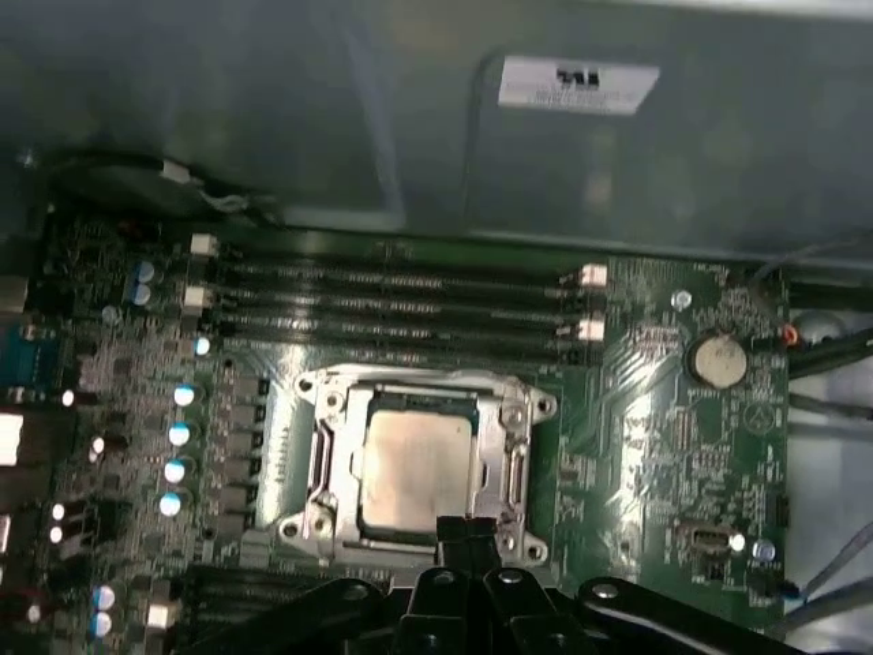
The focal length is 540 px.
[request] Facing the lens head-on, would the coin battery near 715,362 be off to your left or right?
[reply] left
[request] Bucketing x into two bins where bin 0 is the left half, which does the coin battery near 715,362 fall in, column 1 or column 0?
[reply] column 1
